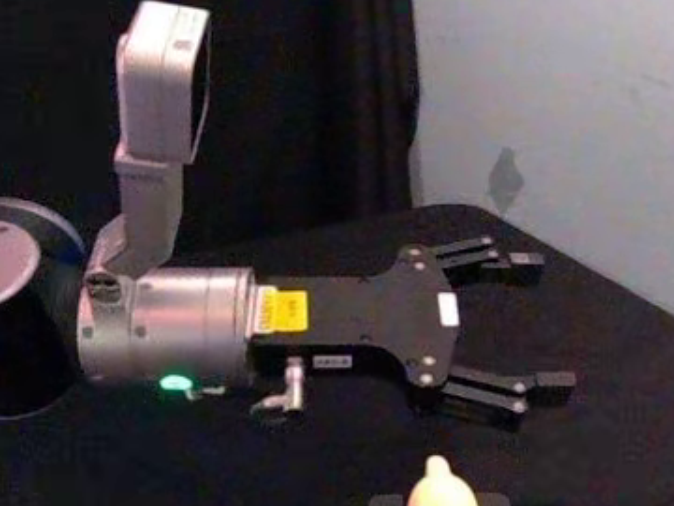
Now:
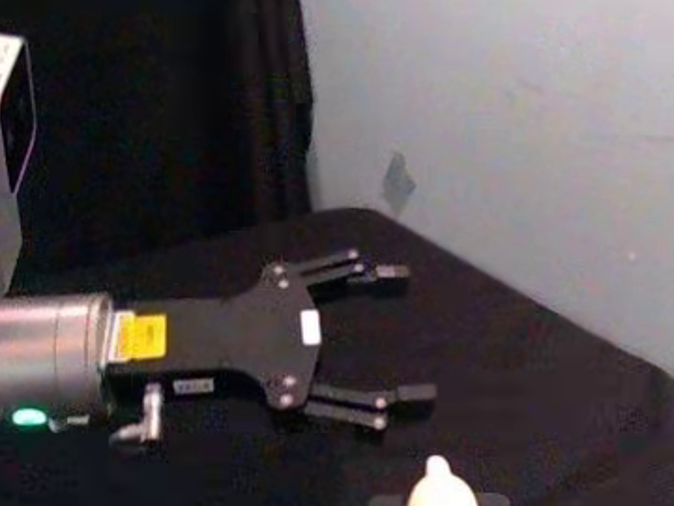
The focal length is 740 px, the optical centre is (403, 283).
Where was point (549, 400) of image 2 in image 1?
[669, 401]
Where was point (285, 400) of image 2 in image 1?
[425, 378]
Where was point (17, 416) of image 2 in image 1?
[165, 381]
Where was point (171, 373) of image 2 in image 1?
[312, 348]
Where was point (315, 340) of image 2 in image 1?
[453, 322]
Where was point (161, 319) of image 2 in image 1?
[303, 295]
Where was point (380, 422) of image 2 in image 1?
[520, 406]
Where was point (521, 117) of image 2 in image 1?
[643, 113]
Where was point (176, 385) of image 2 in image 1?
[316, 359]
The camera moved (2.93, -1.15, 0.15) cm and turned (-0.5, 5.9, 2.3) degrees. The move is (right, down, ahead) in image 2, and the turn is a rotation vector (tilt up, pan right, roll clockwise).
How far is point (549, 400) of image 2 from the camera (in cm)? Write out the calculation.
In image 1: (669, 401)
Lens distortion: small
Corrected for the turn = (669, 401) rotated by (0.5, -5.9, -2.3) degrees = (590, 382)
Parallax in x = 590 - 549 = 41 px
Pixels from centre = 590 - 403 = 187 px
Depth = (focal length * move right - pixels from centre * move ahead) / parallax = (740 * 2.93 - 187 * 0.15) / 41 = (2168.2 - 28.05) / 41 = 2140.15 / 41 = 52.2 cm
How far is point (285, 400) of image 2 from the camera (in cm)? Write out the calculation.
In image 1: (425, 378)
Lens distortion: small
Corrected for the turn = (425, 378) rotated by (0.5, -5.9, -2.3) degrees = (352, 372)
Parallax in x = 352 - 285 = 67 px
Pixels from centre = 352 - 403 = -51 px
Depth = (focal length * move right - pixels from centre * move ahead) / parallax = (740 * 2.93 - (-51) * 0.15) / 67 = (2168.2 - (-7.65)) / 67 = 2175.85 / 67 = 32.5 cm
